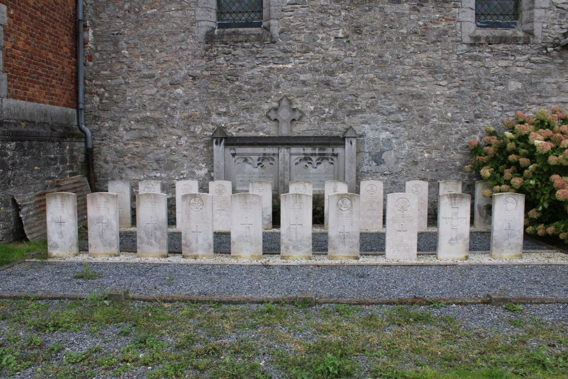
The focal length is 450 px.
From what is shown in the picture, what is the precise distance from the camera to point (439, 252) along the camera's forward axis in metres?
6.04

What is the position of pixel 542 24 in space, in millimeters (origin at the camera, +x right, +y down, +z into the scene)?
(5158, -3295, 9055)

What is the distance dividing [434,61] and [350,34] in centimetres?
176

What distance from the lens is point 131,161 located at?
957 centimetres

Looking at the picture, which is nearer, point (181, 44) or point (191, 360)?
point (191, 360)

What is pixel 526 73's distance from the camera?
29.9 feet

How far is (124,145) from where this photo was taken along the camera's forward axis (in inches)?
375

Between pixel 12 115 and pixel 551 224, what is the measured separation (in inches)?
337

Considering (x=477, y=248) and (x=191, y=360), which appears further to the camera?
(x=477, y=248)

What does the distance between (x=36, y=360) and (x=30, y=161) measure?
5.07 m

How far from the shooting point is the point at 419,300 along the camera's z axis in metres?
4.35

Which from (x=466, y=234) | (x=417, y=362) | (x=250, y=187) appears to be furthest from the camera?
(x=250, y=187)

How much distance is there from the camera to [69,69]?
29.4 feet

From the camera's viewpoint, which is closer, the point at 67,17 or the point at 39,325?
the point at 39,325

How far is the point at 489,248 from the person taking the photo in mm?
6820

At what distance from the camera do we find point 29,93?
25.1ft

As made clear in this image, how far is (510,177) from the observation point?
25.5 ft

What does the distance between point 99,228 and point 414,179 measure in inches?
243

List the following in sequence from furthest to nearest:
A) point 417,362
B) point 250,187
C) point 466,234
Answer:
point 250,187
point 466,234
point 417,362

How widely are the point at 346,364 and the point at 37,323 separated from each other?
260 cm

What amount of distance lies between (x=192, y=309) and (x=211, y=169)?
5516 millimetres

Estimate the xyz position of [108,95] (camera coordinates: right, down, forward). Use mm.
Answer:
(-3653, -1947, 9438)

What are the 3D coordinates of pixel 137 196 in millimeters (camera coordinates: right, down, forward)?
(-1977, 100, 6141)
